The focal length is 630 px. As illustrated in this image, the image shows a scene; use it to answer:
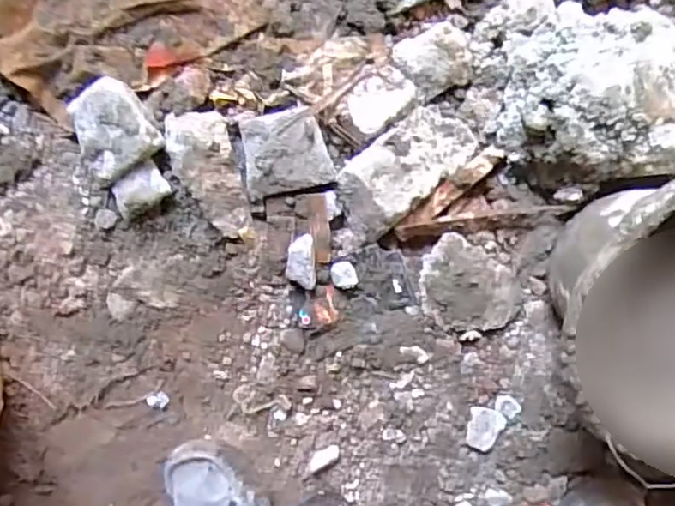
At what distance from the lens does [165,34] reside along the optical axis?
57.9cm

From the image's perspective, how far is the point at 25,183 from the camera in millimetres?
586

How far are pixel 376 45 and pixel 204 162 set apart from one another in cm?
19.8

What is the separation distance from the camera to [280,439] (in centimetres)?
65.7

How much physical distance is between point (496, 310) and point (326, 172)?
0.724 ft

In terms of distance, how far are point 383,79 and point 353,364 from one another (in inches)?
11.18

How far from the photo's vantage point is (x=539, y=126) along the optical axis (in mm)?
568

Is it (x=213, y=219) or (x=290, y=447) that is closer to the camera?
(x=213, y=219)

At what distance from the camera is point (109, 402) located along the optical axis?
63.4 cm

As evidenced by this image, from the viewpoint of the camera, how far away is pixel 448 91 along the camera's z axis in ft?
2.04

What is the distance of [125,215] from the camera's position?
57.9 cm

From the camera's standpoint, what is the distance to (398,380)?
650 millimetres

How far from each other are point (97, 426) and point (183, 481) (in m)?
0.10

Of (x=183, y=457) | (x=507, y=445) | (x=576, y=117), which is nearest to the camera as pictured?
(x=576, y=117)

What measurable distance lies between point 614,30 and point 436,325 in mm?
323

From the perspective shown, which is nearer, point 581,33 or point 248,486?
point 581,33

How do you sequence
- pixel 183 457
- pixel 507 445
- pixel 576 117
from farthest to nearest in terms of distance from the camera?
pixel 507 445 → pixel 183 457 → pixel 576 117

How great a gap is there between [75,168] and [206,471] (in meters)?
0.31

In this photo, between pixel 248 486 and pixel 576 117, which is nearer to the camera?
pixel 576 117

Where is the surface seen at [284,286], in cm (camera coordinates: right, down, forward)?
(-5.2, 3.3, 62.4)

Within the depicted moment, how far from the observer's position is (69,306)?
60.3 centimetres

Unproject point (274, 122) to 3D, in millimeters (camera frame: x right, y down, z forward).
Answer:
(-58, -119, 574)

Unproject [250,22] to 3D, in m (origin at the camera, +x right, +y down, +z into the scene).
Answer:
(-0.081, -0.217, 0.594)
